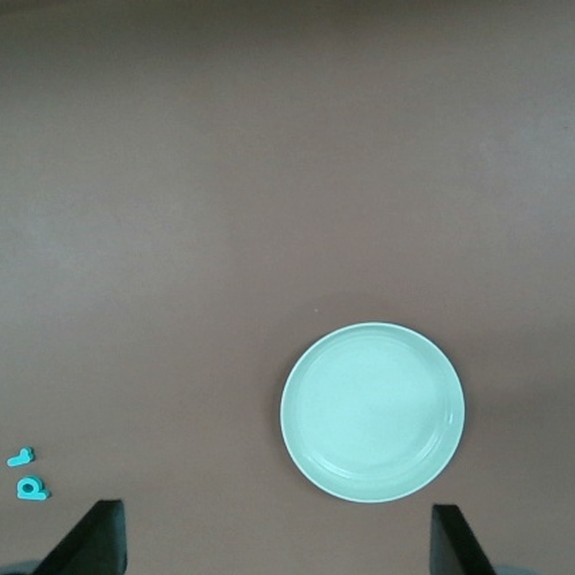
1. How far away is the green plate at [372, 403] from the hand's fingertips?
Roughly 41.9cm
